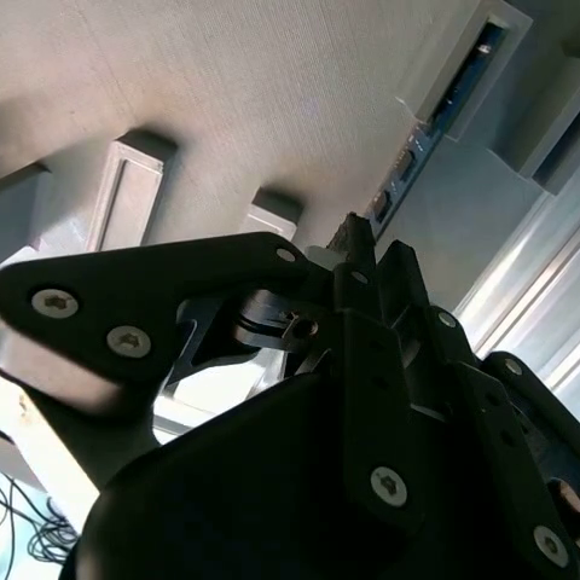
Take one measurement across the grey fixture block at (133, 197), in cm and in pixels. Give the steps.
Physical size ≈ 1.8 cm
Endpoints: (101, 186), (154, 204)
Size in the image = sqrt((154 - 101)^2 + (204 - 186)^2) = 56 px
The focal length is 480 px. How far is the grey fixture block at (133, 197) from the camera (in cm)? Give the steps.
Depth = focal length * physical size / size in the image = 480 * 1.8 / 56 = 15.4 cm
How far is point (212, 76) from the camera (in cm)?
15.1
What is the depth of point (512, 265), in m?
0.189
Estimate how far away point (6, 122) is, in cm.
16.0
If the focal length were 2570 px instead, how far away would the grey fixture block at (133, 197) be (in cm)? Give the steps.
Depth = focal length * physical size / size in the image = 2570 * 1.8 / 56 = 82.6 cm
